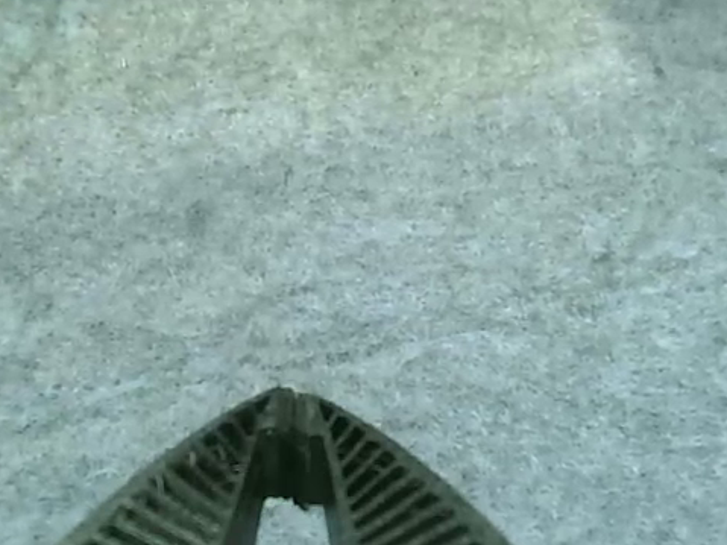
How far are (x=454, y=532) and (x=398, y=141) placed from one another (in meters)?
0.14

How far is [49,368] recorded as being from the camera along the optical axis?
0.593 ft

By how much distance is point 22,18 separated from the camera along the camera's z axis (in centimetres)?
23.2

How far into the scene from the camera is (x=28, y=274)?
0.19m

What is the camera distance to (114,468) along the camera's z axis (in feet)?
0.56

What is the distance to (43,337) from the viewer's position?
7.25 inches

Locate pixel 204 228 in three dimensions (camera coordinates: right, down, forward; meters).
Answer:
(-0.047, -0.013, 0.199)

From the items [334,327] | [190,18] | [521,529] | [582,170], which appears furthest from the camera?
[190,18]

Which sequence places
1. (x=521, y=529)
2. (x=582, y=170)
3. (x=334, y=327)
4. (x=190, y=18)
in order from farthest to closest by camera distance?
(x=190, y=18), (x=582, y=170), (x=334, y=327), (x=521, y=529)

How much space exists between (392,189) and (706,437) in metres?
0.11

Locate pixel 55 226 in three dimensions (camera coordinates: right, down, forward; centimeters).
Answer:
(-9.0, -1.3, 19.8)

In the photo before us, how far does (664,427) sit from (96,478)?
144 millimetres

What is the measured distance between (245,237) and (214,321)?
0.087 feet

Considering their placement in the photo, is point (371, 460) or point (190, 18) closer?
point (371, 460)

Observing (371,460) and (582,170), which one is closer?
(371,460)

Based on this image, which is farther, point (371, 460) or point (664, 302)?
point (664, 302)

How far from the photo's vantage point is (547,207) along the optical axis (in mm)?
205

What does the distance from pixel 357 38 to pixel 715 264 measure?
131 mm

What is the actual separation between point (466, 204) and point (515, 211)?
0.01 metres

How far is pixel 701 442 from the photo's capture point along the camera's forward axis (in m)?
0.18

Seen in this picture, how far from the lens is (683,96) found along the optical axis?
0.22m

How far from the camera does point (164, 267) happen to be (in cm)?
19.3

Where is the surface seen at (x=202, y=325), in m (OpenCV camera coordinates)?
(-0.044, 0.015, 0.186)
